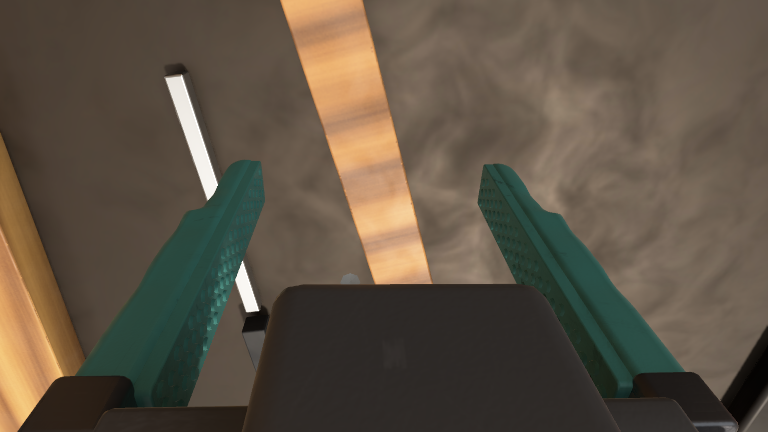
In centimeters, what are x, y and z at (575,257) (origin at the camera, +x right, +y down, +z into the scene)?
(4.8, 1.0, 11.3)

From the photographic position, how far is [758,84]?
13.62 inches

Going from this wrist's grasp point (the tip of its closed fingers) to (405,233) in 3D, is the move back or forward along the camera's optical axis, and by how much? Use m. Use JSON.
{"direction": "forward", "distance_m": 0.200}

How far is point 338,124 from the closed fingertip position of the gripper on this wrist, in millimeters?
162

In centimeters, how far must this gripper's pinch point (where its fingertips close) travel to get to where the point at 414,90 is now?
18.8

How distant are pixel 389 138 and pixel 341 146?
0.036 m

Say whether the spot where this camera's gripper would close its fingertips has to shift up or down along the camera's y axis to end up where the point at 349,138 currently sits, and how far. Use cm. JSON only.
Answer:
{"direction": "up", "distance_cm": 4.4}

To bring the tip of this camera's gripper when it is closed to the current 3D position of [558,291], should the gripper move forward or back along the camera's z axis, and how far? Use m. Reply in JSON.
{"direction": "back", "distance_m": 0.064}

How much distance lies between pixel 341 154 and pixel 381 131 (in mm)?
34

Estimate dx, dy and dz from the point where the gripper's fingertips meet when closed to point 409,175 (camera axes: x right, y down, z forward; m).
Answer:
(0.025, -0.021, 0.203)

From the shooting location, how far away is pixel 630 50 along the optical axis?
12.93 inches

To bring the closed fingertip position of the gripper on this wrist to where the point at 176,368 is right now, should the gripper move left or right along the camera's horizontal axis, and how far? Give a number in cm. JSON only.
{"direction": "left", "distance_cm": 3.6}

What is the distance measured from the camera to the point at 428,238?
15.87 inches

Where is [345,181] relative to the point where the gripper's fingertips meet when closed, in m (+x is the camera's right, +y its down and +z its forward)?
(-0.025, -0.014, 0.174)

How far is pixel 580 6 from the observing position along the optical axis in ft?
1.022

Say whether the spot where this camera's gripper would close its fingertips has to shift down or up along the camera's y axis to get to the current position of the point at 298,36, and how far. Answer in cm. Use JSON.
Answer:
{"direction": "up", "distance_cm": 10.3}

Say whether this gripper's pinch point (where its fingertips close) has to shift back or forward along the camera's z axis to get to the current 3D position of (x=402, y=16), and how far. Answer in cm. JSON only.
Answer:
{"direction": "forward", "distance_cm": 14.1}

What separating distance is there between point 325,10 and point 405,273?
8.52 inches

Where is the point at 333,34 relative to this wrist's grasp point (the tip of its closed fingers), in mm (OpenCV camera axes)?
(-29, -105, 121)

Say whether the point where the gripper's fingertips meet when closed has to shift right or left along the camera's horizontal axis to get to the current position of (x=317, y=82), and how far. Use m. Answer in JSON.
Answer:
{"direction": "left", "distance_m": 0.041}
